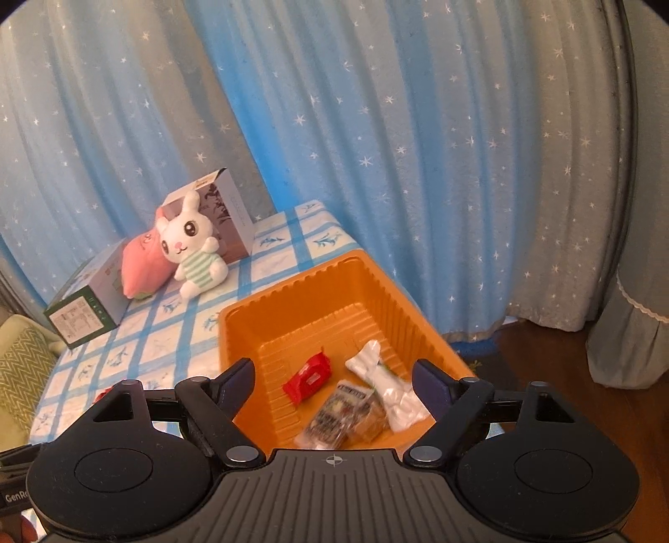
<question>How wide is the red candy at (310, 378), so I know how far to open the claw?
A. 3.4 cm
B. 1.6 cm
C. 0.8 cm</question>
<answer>A</answer>
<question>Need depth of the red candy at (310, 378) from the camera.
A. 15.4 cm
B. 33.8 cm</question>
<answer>B</answer>
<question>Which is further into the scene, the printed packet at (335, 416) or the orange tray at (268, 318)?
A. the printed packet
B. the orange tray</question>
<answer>B</answer>
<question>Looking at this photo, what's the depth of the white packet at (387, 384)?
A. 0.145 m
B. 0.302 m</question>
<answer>B</answer>
